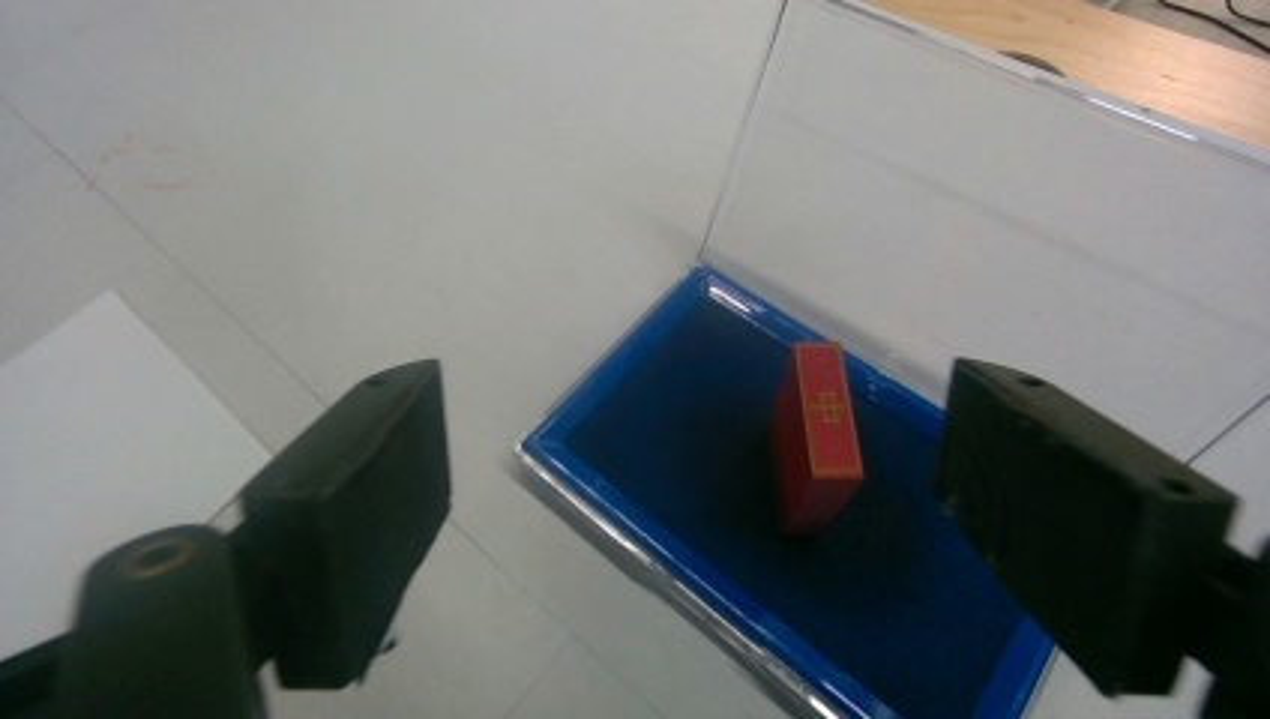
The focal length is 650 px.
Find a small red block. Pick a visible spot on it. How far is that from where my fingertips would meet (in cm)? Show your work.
Where the fingertips would meet: pixel (684, 408), depth ≈ 11.2 cm
Small red block: pixel (816, 435), depth ≈ 13.2 cm
Ahead = object depth − fingertip depth = 13.2 − 11.2 = 2.0 cm
Right of the fingertips ≈ 2.8 cm
Down from the fingertips ≈ 0.7 cm
Straight-line distance = √(ahead² + right² + down²) = √(2.0² + 2.8² + 0.7²) = 3.5 cm
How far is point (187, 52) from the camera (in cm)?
31.2
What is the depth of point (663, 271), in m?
0.23
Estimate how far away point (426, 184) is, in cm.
25.8
